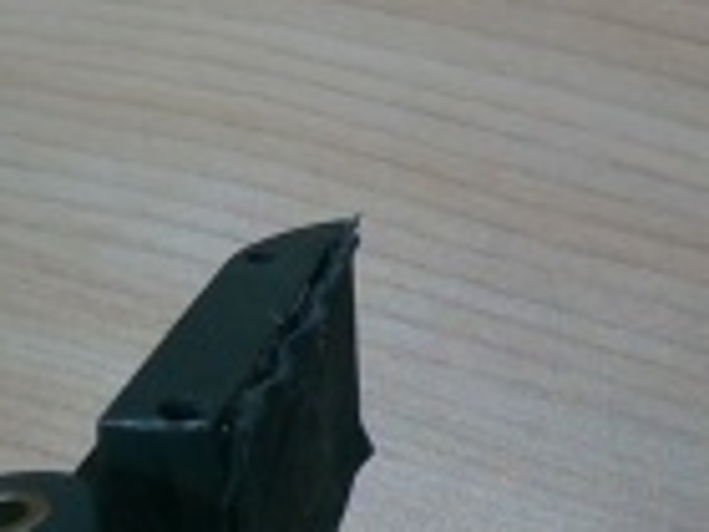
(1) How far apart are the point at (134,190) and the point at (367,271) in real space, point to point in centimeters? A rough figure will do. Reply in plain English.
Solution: It comes to 4 cm.
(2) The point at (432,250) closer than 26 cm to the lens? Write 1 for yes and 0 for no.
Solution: 1
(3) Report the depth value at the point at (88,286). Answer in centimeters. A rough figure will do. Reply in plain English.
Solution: 18 cm.
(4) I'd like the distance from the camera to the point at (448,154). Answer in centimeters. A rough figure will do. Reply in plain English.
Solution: Somewhere near 18 cm.
